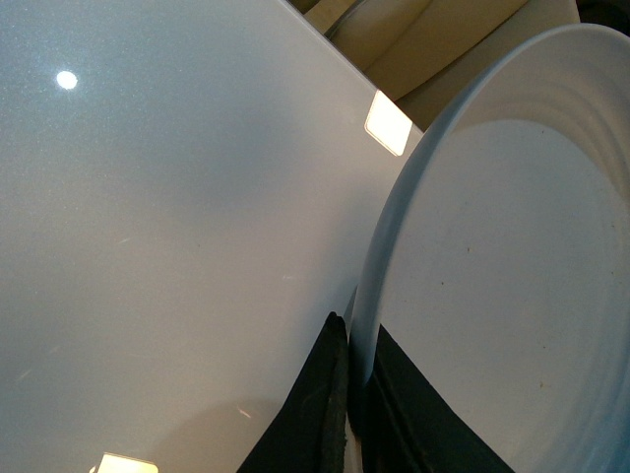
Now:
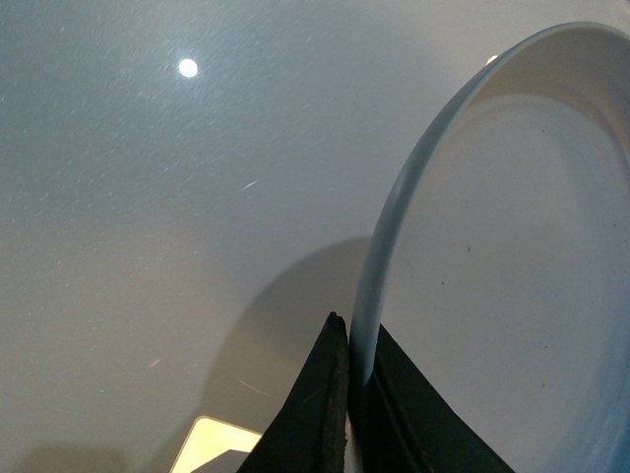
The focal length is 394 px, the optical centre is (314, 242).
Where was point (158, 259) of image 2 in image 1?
out of view
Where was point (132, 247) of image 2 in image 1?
out of view
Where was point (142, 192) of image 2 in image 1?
out of view
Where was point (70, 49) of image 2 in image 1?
out of view
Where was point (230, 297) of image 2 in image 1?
out of view
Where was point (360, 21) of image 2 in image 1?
out of view
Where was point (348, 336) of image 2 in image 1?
on the gripper
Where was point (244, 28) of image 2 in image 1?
out of view
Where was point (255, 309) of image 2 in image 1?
out of view
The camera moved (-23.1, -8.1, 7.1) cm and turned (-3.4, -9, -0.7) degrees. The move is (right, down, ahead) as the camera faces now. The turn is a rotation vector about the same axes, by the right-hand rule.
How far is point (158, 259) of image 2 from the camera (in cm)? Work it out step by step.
Match in image 1: out of view, so can't triangulate
Estimated depth ~ 19.6 cm
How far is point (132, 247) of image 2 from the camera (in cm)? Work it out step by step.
Match in image 1: out of view, so can't triangulate
Estimated depth ~ 19.1 cm
